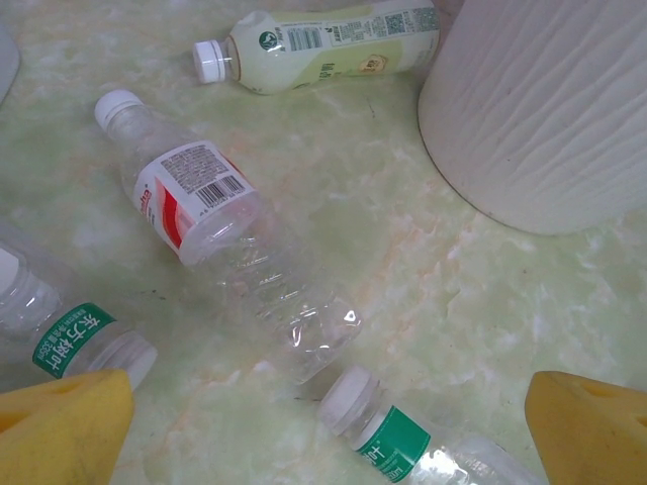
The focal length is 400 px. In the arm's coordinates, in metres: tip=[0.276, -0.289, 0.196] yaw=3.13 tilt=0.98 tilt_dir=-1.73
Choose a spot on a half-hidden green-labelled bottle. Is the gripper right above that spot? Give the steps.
Half-hidden green-labelled bottle: at (61, 338)
Spot straight below the gripper: (264, 408)
Offset right in the picture ~ -0.110 m
Offset up in the picture ~ 0.026 m
Picture right, in the arm's axes = (cos(yaw), sin(yaw)) = (cos(3.13), sin(3.13)) = (-1.000, 0.012)
Picture up, in the arm's axes = (-sin(yaw), cos(yaw)) = (-0.012, -1.000)
Move = offset right * picture right + offset up * picture up = -0.110 * (-1.000, 0.012) + 0.026 * (-0.012, -1.000) = (0.110, -0.027) m
New position = tip + move = (0.276, -0.289) + (0.110, -0.027) = (0.386, -0.316) m
Length of the move = sqrt(0.110**2 + (-0.027)**2) = 0.113 m
Lined up (within 0.02 m)? 0.113 >= 0.02, so no
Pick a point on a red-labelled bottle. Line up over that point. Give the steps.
Red-labelled bottle: at (217, 237)
Spot straight below the gripper: (264, 408)
Offset right in the picture ~ -0.039 m
Offset up in the picture ~ 0.088 m
Picture right, in the arm's axes = (cos(yaw), sin(yaw)) = (cos(3.13), sin(3.13)) = (-1.000, 0.012)
Picture up, in the arm's axes = (-sin(yaw), cos(yaw)) = (-0.012, -1.000)
Move = offset right * picture right + offset up * picture up = -0.039 * (-1.000, 0.012) + 0.088 * (-0.012, -1.000) = (0.038, -0.088) m
New position = tip + move = (0.276, -0.289) + (0.038, -0.088) = (0.314, -0.377) m
Length of the move = sqrt(0.038**2 + (-0.088)**2) = 0.096 m
Already lined up (within 0.02 m)? 0.096 >= 0.02, so no
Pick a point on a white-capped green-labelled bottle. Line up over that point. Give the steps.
White-capped green-labelled bottle: at (399, 440)
Spot straight below the gripper: (264, 408)
Offset right in the picture ~ 0.071 m
Offset up in the picture ~ -0.017 m
Picture right, in the arm's axes = (cos(yaw), sin(yaw)) = (cos(3.13), sin(3.13)) = (-1.000, 0.012)
Picture up, in the arm's axes = (-sin(yaw), cos(yaw)) = (-0.012, -1.000)
Move = offset right * picture right + offset up * picture up = 0.071 * (-1.000, 0.012) + (-0.017) * (-0.012, -1.000) = (-0.071, 0.018) m
New position = tip + move = (0.276, -0.289) + (-0.071, 0.018) = (0.205, -0.271) m
Length of the move = sqrt((-0.071)**2 + 0.018**2) = 0.073 m
Already lined up (within 0.02 m)? 0.073 >= 0.02, so no
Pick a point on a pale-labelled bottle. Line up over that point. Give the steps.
Pale-labelled bottle: at (324, 45)
Spot straight below the gripper: (264, 408)
Offset right in the picture ~ 0.020 m
Offset up in the picture ~ 0.266 m
Picture right, in the arm's axes = (cos(yaw), sin(yaw)) = (cos(3.13), sin(3.13)) = (-1.000, 0.012)
Picture up, in the arm's axes = (-sin(yaw), cos(yaw)) = (-0.012, -1.000)
Move = offset right * picture right + offset up * picture up = 0.020 * (-1.000, 0.012) + 0.266 * (-0.012, -1.000) = (-0.023, -0.266) m
New position = tip + move = (0.276, -0.289) + (-0.023, -0.266) = (0.253, -0.555) m
Length of the move = sqrt((-0.023)**2 + (-0.266)**2) = 0.267 m
Already lined up (within 0.02 m)? 0.267 >= 0.02, so no
